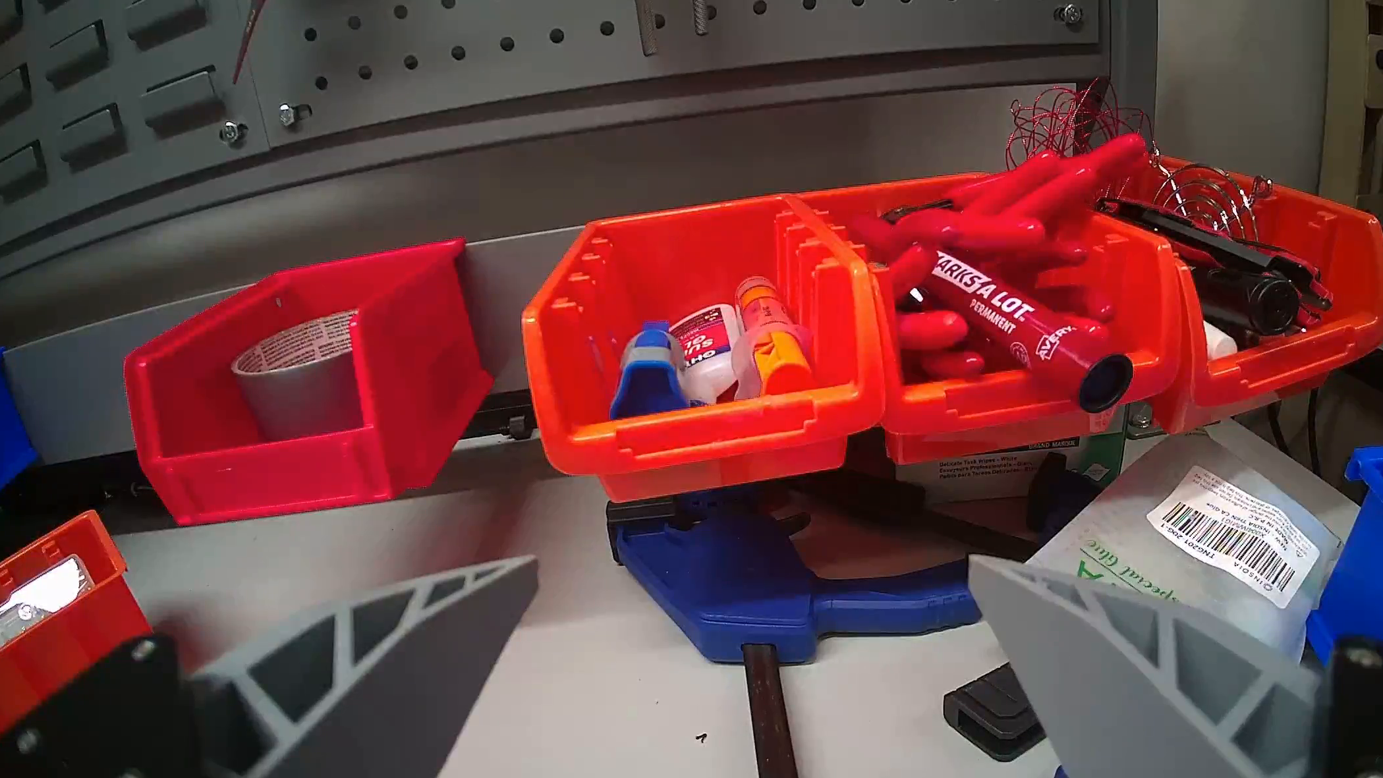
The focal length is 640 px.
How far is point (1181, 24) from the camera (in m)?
0.431
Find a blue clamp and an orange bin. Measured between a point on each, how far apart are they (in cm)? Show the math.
Blue clamp: at (719, 564), depth ~ 27.7 cm
Orange bin: at (702, 242), depth ~ 31.8 cm
Gap across the image ~ 15.0 cm
Depth gap = 31.8 - 27.7 = 4.1 cm
Total distance = sqrt(gap across the image**2 + depth gap**2) = sqrt(15.0**2 + 4.1**2) = 15.6 cm
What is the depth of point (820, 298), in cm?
21.1
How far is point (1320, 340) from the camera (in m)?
0.206
